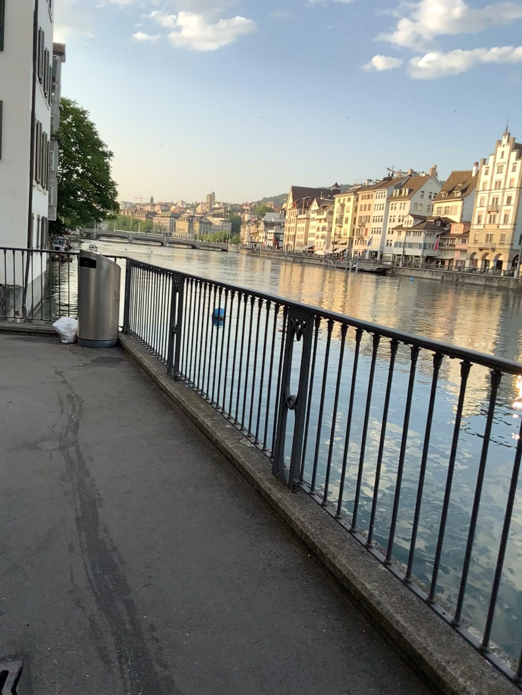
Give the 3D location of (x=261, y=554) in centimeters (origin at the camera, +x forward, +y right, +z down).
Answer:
(270, -1, 97)

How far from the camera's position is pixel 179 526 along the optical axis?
2898 mm

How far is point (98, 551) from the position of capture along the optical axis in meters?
2.62

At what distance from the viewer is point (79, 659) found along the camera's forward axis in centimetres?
197

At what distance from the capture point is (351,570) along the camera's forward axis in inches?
93.7

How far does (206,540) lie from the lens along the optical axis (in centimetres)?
279

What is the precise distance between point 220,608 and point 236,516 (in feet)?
2.58

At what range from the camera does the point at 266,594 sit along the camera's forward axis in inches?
94.3

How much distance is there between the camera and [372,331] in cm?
240

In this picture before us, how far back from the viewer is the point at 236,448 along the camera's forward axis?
144 inches

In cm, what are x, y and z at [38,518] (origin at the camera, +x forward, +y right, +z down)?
(286, -111, 86)

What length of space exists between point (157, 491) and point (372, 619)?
1.46 m

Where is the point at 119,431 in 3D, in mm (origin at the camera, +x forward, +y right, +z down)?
(4180, -1029, 623)

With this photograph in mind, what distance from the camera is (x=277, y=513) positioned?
9.94 feet

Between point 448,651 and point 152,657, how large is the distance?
1007 mm
